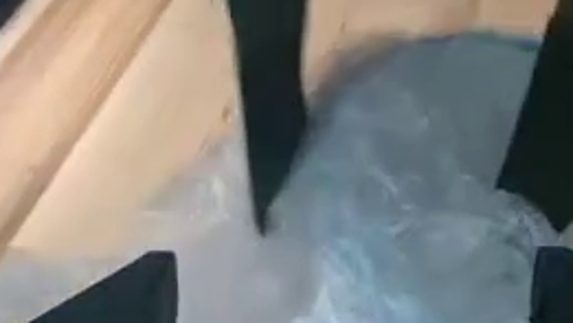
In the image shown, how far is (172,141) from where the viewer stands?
0.259 m

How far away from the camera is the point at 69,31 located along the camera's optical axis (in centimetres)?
28.8

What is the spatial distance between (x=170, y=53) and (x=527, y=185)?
185 mm

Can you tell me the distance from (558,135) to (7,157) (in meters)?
0.183

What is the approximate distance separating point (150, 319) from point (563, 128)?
81 mm

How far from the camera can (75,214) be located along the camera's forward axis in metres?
0.232

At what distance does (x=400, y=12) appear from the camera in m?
0.334

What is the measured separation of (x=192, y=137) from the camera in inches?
10.31

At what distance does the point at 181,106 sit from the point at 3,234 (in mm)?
81

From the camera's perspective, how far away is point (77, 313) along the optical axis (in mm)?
80

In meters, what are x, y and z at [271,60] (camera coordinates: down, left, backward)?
(-0.017, 0.003, -0.120)

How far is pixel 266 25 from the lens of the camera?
0.381ft

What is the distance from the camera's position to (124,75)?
276mm

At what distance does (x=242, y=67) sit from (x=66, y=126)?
0.153m

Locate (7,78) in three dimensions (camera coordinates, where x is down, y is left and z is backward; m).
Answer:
(-0.031, 0.104, -0.266)

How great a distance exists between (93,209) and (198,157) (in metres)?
0.041

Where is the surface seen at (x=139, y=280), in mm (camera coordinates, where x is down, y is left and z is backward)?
(15, 19, -92)

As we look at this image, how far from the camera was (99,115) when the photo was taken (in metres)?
0.262
